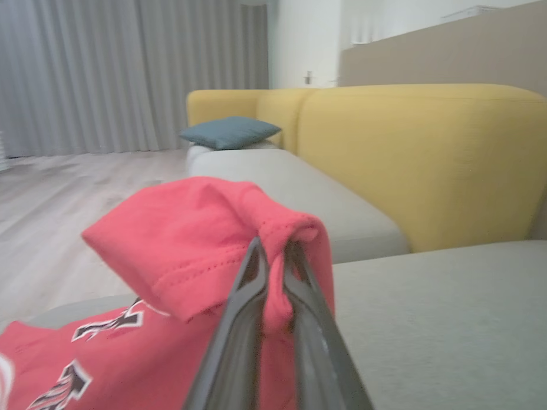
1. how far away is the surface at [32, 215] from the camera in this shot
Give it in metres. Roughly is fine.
About 1.7 meters.
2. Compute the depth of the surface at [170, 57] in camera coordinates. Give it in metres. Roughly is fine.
It's roughly 3.3 meters from the lens.
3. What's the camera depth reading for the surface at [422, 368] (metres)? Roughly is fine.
It's roughly 0.3 meters from the lens.
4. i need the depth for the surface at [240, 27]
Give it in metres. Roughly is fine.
It's about 3.4 meters away.
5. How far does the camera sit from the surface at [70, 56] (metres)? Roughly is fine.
I'd say 3.1 meters.
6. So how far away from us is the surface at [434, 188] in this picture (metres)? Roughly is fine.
About 0.7 meters.
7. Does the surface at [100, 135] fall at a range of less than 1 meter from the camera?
Nope.
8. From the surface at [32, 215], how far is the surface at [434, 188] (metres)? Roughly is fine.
Close to 2.1 meters.
